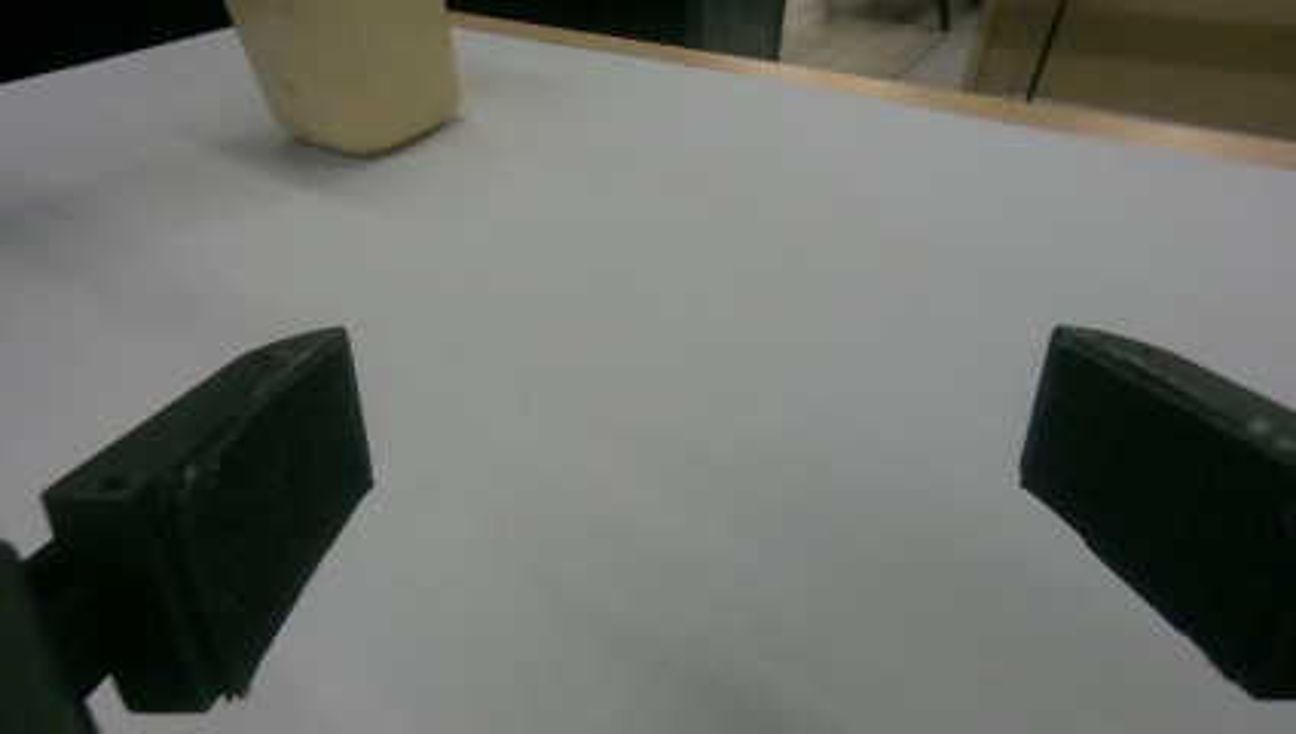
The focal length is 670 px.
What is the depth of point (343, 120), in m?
0.330
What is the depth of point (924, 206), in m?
0.290
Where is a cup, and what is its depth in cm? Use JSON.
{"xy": [362, 71], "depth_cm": 31.8}
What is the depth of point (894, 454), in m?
0.185
